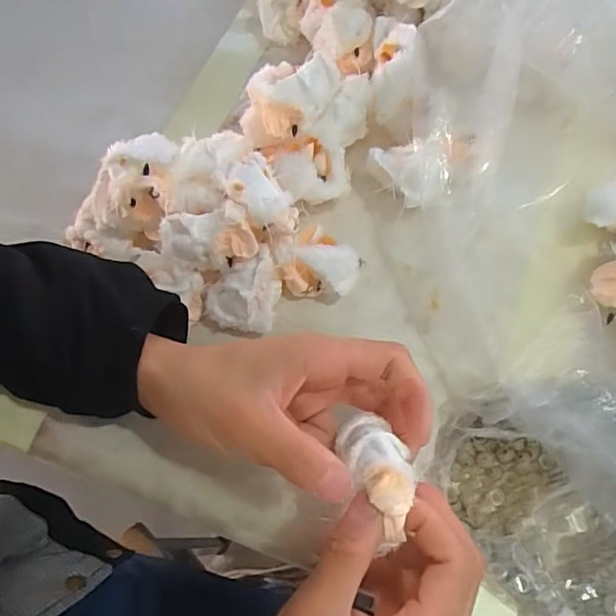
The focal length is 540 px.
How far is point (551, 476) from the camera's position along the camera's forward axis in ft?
1.05

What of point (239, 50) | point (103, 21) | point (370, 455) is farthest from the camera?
point (103, 21)

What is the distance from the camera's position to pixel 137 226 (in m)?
0.37

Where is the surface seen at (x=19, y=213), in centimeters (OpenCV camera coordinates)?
(-22.4, -7.3, 42.1)

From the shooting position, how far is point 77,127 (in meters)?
0.44

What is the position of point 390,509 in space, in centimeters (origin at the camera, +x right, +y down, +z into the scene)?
(3.8, 9.3, 25.0)

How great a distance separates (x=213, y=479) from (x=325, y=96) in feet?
0.89

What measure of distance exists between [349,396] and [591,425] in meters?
0.14

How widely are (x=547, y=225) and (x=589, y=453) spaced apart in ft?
0.57

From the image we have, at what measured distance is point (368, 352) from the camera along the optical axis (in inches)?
10.85

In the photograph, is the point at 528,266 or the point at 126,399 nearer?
the point at 126,399

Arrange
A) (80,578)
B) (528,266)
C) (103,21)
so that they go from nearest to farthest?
(528,266)
(80,578)
(103,21)

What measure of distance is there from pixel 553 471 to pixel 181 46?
1.551 feet

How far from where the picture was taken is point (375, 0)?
1.554 feet

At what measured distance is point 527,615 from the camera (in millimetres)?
290

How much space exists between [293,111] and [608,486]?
30.5 centimetres

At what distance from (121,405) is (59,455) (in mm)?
68

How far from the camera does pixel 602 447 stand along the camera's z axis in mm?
294

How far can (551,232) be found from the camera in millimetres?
393

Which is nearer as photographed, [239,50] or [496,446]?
[496,446]

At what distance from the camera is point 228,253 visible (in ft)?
1.14

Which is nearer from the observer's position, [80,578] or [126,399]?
[126,399]

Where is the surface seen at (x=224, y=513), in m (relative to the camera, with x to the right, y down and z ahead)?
(-0.050, 0.122, 0.322)
